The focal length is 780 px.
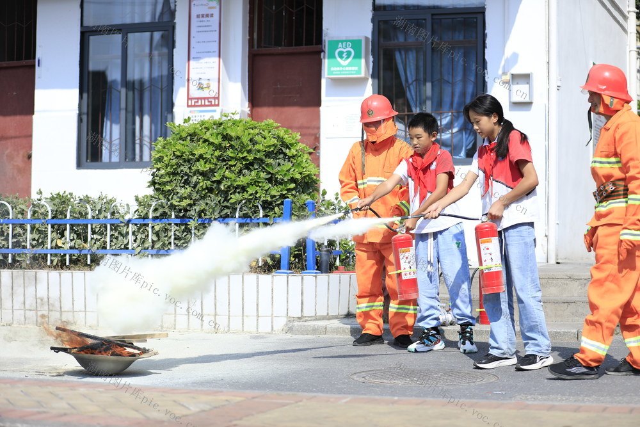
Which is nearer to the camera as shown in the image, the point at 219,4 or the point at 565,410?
the point at 565,410

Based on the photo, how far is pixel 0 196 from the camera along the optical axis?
10.1m

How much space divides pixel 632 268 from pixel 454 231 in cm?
173

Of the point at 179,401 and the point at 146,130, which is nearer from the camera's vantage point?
the point at 179,401

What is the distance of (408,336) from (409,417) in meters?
2.90

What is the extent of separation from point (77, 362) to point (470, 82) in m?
6.65

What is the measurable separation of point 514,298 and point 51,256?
5.33 meters

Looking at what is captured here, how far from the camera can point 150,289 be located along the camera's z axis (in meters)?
6.18

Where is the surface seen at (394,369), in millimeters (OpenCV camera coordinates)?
(583, 1216, 6129)

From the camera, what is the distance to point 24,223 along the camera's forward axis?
9.27 metres

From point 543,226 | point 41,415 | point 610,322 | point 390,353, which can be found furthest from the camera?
point 543,226

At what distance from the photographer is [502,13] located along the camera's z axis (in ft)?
34.4

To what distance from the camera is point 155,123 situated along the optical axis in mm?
12086

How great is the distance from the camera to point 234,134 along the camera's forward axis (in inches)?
342

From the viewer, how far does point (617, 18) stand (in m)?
14.5

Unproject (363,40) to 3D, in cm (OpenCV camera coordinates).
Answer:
(61, -240, 1087)

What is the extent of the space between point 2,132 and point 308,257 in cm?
727

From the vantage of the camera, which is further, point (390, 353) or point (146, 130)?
point (146, 130)

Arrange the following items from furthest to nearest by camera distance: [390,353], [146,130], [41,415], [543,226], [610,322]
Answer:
1. [146,130]
2. [543,226]
3. [390,353]
4. [610,322]
5. [41,415]

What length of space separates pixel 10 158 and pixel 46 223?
443 cm

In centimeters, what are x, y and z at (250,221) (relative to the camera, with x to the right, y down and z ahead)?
(-74, 9, 840)

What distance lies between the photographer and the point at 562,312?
26.2 feet

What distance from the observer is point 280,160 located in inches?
344
